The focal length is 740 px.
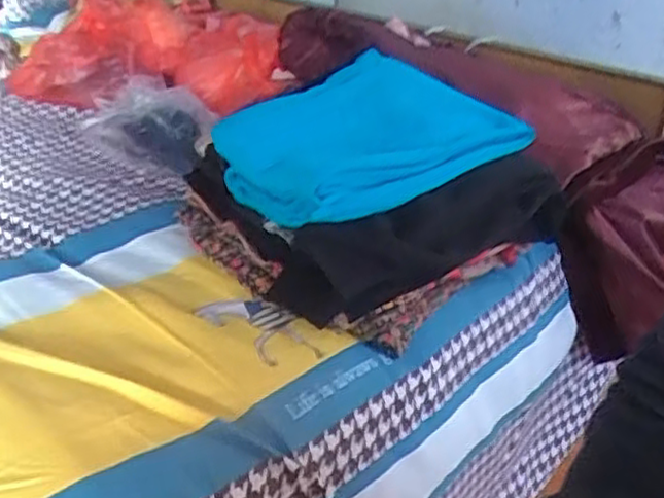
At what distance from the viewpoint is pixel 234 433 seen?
66.0 cm

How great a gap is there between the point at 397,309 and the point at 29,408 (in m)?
0.367

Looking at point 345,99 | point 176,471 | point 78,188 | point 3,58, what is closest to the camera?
point 176,471

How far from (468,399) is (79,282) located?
17.61 inches

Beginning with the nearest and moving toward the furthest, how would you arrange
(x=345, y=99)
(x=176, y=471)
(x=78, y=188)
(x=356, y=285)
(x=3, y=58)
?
1. (x=176, y=471)
2. (x=356, y=285)
3. (x=345, y=99)
4. (x=78, y=188)
5. (x=3, y=58)

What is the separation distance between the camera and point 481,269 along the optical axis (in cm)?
87.7

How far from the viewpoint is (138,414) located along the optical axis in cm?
65.0

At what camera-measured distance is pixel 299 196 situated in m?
0.787

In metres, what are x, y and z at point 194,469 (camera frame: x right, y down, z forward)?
(-0.115, 0.184, 0.622)

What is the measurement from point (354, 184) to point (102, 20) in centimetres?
69.8

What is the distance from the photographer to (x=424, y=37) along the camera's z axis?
1.264 m

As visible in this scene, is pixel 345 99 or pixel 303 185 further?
pixel 345 99

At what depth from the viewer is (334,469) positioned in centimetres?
68.4

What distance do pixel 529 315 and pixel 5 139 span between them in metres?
0.811

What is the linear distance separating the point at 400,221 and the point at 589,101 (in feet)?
1.537

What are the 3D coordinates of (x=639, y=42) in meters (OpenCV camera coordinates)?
(0.798, -0.535, 1.878)

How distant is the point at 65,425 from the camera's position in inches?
24.22

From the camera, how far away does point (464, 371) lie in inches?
32.55

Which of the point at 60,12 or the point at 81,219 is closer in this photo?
the point at 81,219

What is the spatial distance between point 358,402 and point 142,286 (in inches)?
11.06

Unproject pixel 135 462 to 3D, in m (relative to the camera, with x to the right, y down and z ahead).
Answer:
(-0.158, 0.172, 0.603)

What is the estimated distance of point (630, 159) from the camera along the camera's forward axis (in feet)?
3.286
